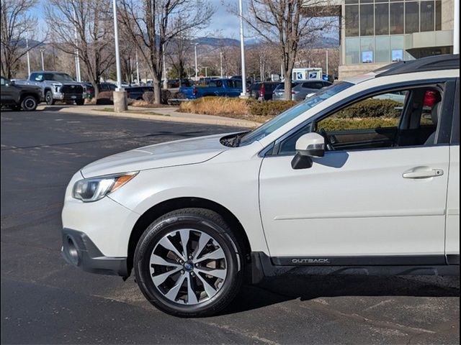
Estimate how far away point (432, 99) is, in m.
4.613
